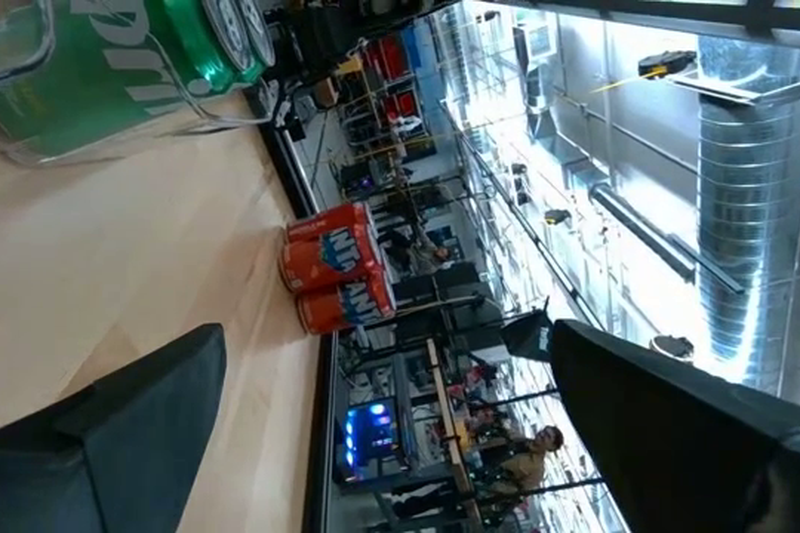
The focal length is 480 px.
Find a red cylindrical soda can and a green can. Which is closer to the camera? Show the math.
Red cylindrical soda can: pixel (344, 305), depth ≈ 68.1 cm
Green can: pixel (140, 46), depth ≈ 22.1 cm
Comparison: 22.1 < 68.1
Closer to the camera: green can
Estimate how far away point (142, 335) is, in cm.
31.6
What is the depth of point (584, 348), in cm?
9.2
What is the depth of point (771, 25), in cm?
234.3
